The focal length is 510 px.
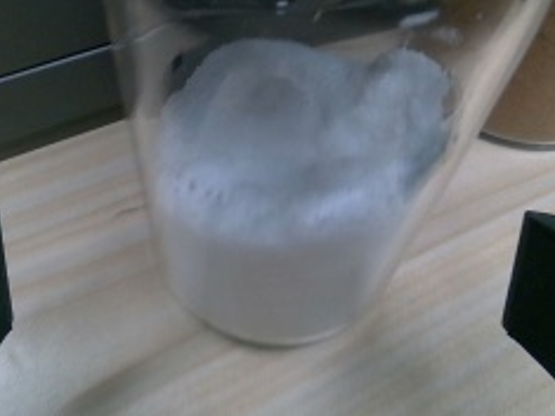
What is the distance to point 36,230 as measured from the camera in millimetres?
166

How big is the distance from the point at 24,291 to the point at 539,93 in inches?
7.25

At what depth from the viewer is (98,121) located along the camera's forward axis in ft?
0.64

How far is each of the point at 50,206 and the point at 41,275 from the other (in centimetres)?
2.8

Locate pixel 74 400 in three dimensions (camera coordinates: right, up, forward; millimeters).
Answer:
(-56, -53, 136)

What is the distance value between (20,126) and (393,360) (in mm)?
145

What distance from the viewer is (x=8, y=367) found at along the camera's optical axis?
0.454 ft

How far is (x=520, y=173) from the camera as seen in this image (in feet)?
0.67

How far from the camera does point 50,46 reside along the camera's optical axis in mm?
157

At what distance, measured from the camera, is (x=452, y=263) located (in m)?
0.18

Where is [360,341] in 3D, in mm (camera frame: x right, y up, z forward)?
(24, -40, 157)

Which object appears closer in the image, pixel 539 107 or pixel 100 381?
pixel 100 381

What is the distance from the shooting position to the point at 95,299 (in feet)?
0.51

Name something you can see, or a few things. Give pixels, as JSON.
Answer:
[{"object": "white powder jar", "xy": [298, 190]}]

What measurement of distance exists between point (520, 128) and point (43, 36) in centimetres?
17.3

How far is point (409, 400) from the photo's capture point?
0.487 feet
